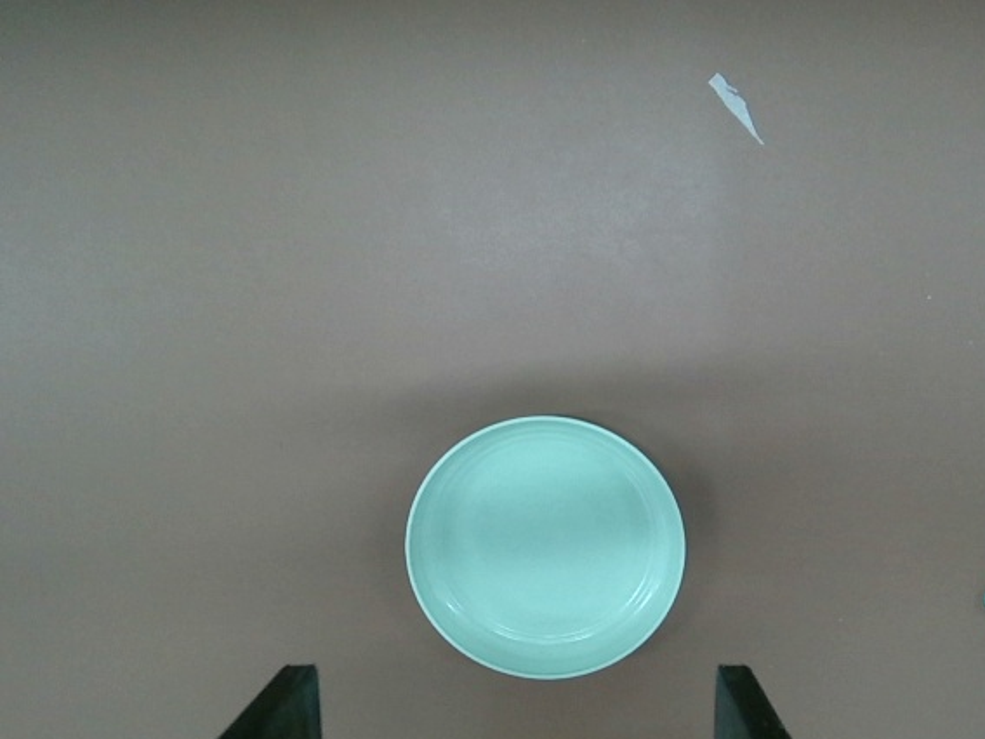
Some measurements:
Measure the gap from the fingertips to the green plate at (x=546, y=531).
0.328 metres
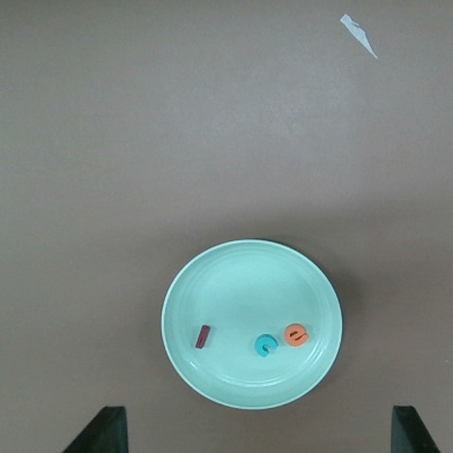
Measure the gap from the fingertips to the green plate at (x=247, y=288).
0.338 metres
